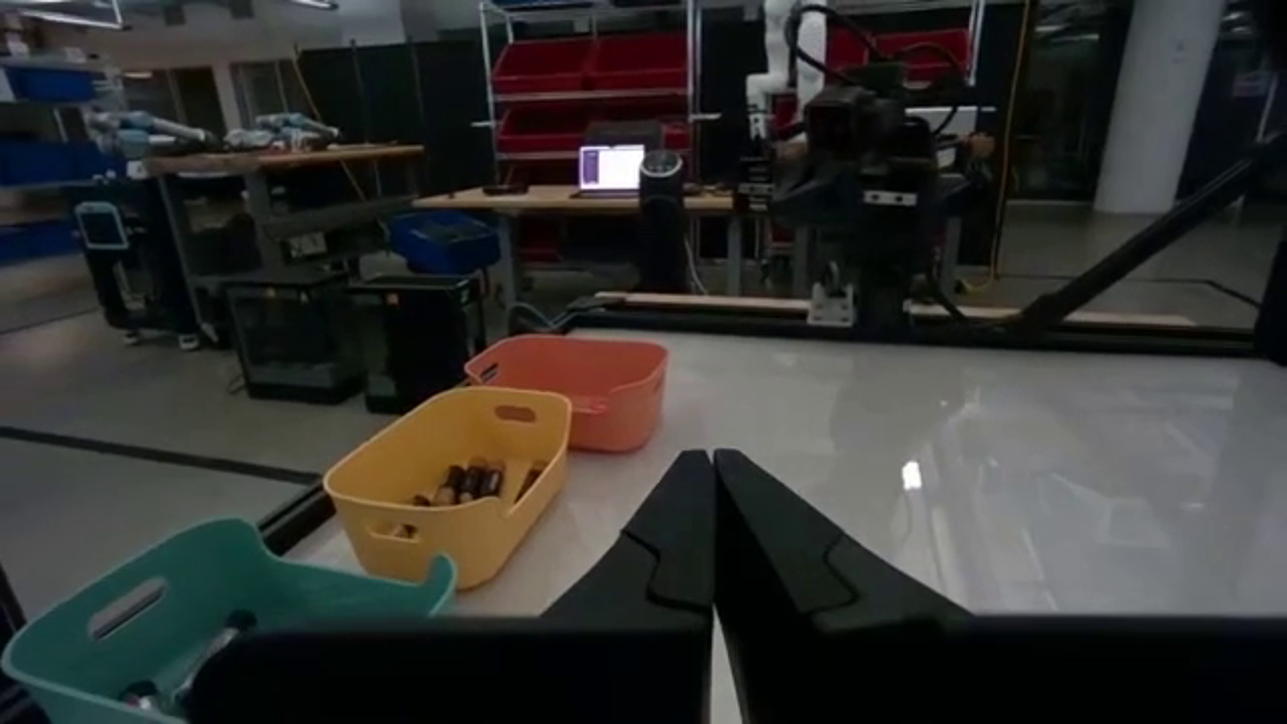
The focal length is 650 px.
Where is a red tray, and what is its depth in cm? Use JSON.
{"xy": [636, 61], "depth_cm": 369.4}
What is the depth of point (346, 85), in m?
4.06
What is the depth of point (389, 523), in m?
0.33
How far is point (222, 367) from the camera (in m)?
3.18
